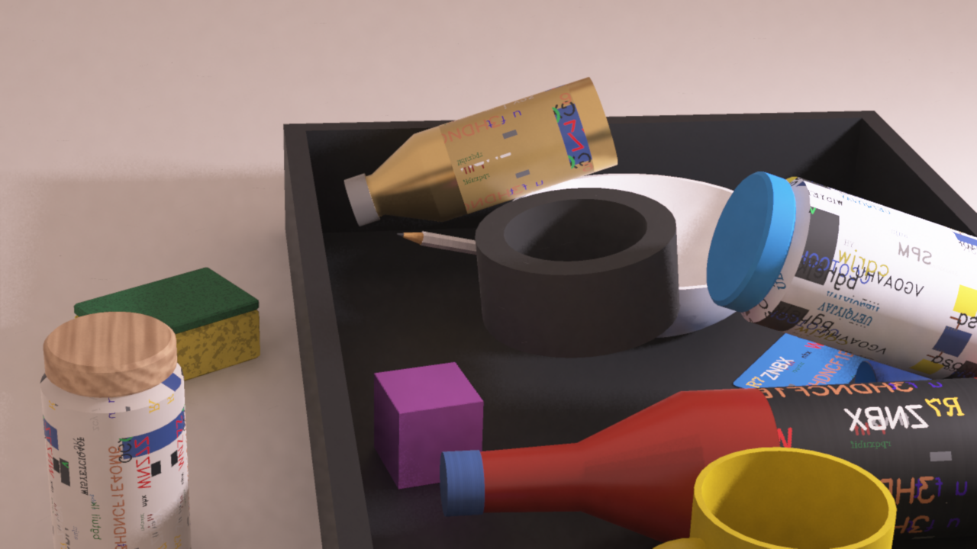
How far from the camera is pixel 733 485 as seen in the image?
776mm

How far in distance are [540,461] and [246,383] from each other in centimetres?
23.8

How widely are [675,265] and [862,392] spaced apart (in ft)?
0.452

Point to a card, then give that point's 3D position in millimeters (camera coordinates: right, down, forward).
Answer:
[800, 365], at (179, 52, 1041)

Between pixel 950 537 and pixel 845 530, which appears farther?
pixel 950 537

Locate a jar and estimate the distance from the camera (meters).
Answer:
[847,275], 0.856 meters

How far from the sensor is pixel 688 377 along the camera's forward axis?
3.365ft

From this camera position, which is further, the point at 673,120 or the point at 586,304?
the point at 673,120

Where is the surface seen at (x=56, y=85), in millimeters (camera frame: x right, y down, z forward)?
(-346, -152, 1454)

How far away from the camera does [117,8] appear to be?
165.1cm

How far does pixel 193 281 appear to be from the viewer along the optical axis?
1.041 metres

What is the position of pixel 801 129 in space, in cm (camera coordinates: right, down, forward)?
(21.0, -9.7, 121.5)

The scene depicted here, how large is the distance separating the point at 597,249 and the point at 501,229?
0.067 meters

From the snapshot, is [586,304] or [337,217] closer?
[586,304]

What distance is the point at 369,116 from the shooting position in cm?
141.1

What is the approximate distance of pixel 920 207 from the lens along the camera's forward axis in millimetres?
1121

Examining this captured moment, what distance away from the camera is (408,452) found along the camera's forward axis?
900 millimetres

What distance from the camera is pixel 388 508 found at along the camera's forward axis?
890 millimetres

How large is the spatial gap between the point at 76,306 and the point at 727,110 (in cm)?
62.7
